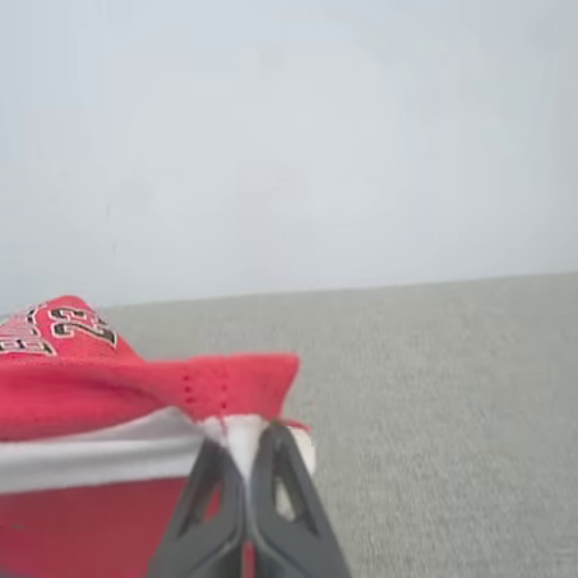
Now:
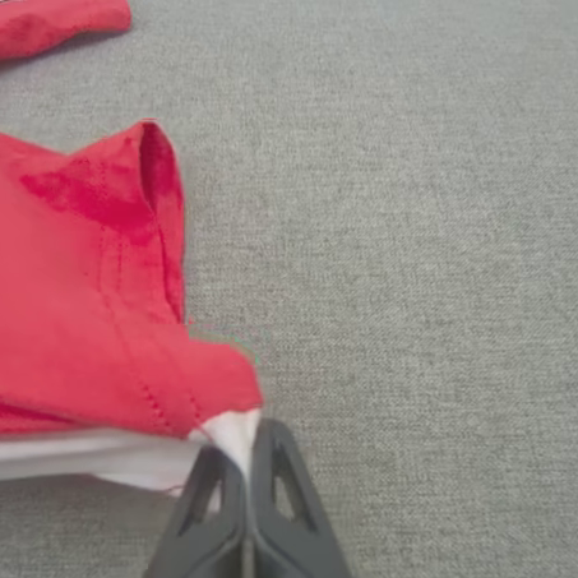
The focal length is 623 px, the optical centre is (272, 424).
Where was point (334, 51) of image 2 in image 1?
[389, 518]
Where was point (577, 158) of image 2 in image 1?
out of view
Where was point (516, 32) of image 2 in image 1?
out of view
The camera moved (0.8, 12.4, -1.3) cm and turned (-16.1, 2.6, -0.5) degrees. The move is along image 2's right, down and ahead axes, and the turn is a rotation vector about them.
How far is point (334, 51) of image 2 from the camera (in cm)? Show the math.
Same point in image 1: (389, 518)
Lens distortion: small
Corrected for the turn = (389, 518) rotated by (16.1, -2.6, 0.5) degrees = (359, 343)
Shift in y = 343 - 51 = 292 px
Pixels from centre = 343 - 424 = -81 px
Depth = (focal length · move down - pixels from centre · move ahead) / shift = (623 · 12.4 - (-81) · (-1.3)) / 292 = (7725.2 - 105.3) / 292 = 7619.9 / 292 = 26.1 cm
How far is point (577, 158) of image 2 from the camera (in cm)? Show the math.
Same point in image 1: out of view, so can't triangulate
Depth ≈ 20.8 cm
